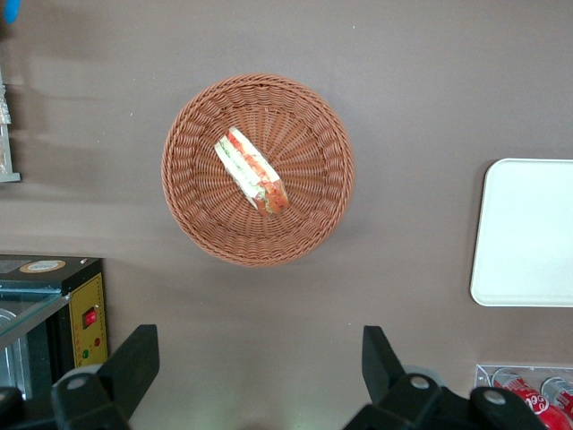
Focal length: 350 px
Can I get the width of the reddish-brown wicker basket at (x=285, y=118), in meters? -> 0.290 m.
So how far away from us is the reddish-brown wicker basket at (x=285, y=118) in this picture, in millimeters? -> 554 mm.
